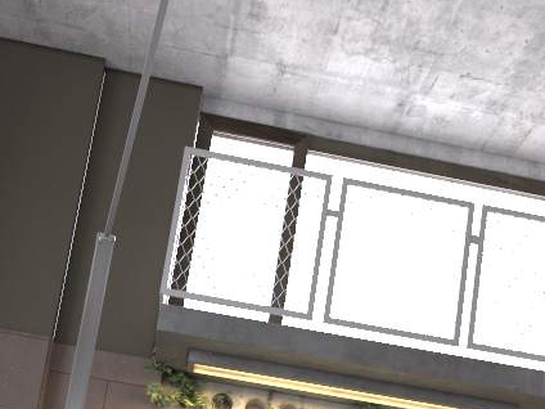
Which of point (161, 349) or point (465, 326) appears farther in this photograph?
point (465, 326)

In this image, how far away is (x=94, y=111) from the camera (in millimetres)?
7874

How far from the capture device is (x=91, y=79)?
796 centimetres

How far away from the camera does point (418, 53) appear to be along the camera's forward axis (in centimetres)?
736

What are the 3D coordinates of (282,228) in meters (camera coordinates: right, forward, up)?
(0.07, 7.99, -0.17)

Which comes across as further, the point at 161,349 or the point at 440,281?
the point at 440,281

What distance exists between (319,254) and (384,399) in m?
1.12

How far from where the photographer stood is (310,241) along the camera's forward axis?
26.2 feet

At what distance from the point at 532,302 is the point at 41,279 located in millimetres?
3394

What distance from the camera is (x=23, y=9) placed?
7652 mm

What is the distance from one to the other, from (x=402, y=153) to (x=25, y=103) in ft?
8.62

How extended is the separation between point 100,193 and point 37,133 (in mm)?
553

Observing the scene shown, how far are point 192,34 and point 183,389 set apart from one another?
2.26 metres

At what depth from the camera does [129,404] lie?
7231 millimetres

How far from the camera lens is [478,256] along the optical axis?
6953 millimetres

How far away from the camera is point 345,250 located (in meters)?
7.99

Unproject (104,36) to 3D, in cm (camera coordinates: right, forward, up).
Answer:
(-108, 779, 105)

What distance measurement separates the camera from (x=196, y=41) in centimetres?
766

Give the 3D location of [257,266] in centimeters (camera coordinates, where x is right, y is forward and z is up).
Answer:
(-10, 786, -43)

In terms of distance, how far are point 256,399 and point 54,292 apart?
58.3 inches
